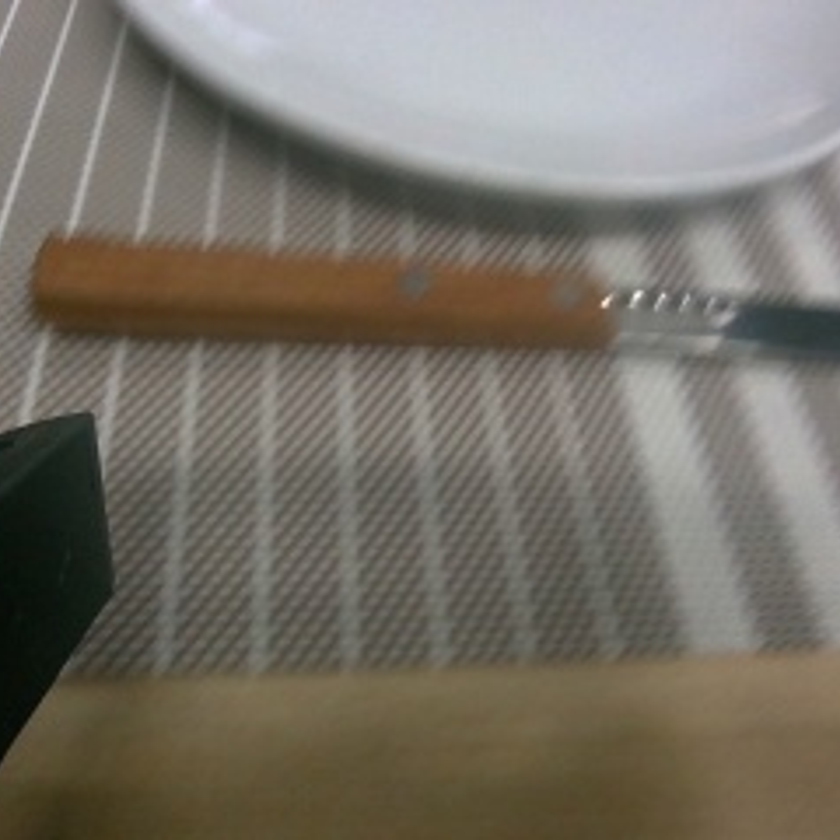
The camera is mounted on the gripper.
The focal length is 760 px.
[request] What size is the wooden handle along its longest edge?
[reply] about 3.8 in
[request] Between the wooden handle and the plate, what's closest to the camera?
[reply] the wooden handle
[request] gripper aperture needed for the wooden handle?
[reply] about 0.5 in
